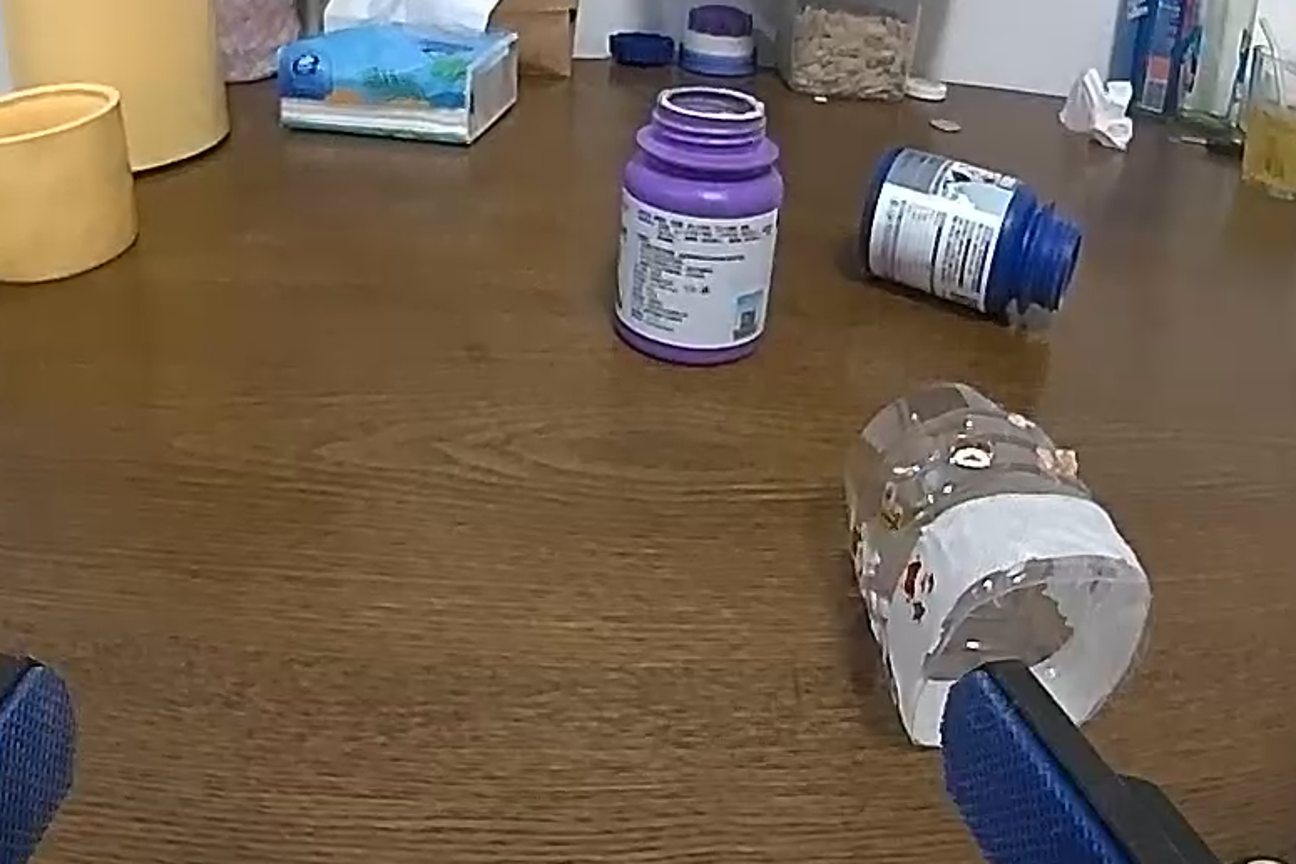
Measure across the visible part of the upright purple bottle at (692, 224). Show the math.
Actual size ≈ 6.1 cm
Opposite edges: (619, 217), (778, 233)
Size in the image = √((778 − 619)² + (233 − 217)²) = 160 px
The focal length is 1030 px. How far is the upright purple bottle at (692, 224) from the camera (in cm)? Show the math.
Depth = focal length × actual size ÷ size in the image = 1030 × 6.1 ÷ 160 = 39.3 cm
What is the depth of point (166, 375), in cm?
39.6
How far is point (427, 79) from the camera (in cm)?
60.9
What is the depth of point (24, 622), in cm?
27.5
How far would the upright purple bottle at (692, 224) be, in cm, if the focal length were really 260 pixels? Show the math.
Depth = focal length × actual size ÷ size in the image = 260 × 6.1 ÷ 160 = 9.9 cm
